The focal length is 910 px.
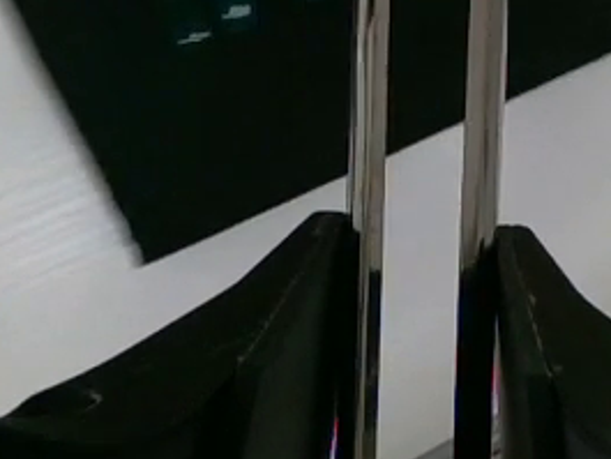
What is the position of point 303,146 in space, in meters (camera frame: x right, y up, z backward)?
(0.000, 0.030, -0.334)

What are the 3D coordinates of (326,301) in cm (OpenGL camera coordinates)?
(0.3, -0.9, -12.1)

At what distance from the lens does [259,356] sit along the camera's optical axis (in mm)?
91

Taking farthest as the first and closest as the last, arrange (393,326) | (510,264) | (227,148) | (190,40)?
(393,326)
(227,148)
(190,40)
(510,264)

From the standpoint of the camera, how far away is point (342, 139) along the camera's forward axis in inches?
13.29

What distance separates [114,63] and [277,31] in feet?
0.18

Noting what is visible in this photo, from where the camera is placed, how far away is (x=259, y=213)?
344mm

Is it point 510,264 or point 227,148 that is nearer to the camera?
point 510,264

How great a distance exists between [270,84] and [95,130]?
5.9 cm

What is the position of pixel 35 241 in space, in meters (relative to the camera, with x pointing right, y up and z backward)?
(-0.091, -0.003, -0.332)

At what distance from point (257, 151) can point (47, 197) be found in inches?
2.83

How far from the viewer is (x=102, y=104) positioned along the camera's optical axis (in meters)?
0.30

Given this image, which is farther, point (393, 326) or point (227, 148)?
point (393, 326)

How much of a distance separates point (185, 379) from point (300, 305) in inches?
0.93

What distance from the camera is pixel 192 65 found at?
30.6 cm

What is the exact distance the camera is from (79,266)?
1.121 feet

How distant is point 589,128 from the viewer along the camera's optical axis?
38.0 cm

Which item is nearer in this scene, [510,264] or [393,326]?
[510,264]

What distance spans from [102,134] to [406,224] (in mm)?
130

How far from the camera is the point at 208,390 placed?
8.1 centimetres

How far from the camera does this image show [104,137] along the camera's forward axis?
0.31 m

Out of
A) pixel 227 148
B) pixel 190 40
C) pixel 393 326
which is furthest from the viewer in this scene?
pixel 393 326

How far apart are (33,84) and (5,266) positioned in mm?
67
